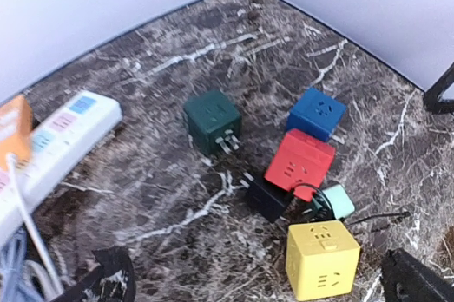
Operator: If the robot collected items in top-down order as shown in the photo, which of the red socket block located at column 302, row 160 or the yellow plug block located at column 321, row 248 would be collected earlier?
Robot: the red socket block
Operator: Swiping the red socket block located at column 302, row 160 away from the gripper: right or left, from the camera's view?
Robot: right
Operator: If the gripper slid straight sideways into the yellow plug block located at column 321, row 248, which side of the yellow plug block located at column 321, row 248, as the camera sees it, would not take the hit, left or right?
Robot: right
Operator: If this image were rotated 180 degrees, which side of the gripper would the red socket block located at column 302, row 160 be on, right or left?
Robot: left
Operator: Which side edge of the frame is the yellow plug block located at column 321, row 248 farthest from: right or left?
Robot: left
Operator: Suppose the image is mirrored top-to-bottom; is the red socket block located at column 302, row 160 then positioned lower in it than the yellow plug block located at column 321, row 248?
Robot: yes
